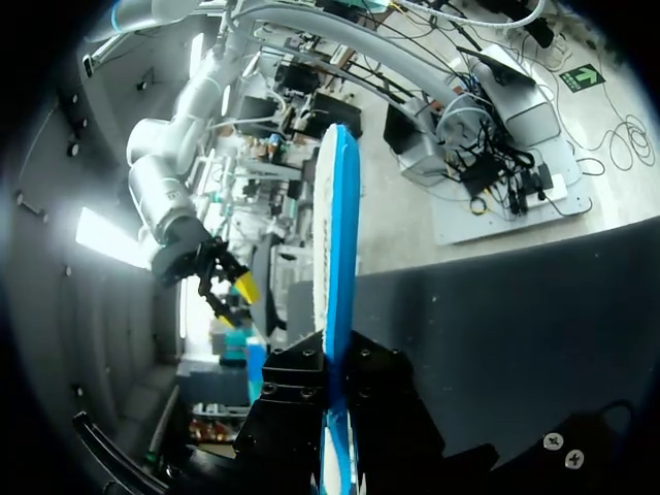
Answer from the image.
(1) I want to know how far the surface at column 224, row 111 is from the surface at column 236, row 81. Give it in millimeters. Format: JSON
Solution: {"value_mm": 1010}
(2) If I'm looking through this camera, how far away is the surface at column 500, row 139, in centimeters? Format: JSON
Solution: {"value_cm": 63.9}
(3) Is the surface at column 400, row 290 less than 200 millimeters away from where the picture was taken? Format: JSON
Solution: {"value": false}
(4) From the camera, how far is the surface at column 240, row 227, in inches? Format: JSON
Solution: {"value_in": 172.2}
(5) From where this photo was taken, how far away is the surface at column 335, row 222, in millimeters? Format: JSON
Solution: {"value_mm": 77}
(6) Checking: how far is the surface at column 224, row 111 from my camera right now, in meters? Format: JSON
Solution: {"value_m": 4.749}
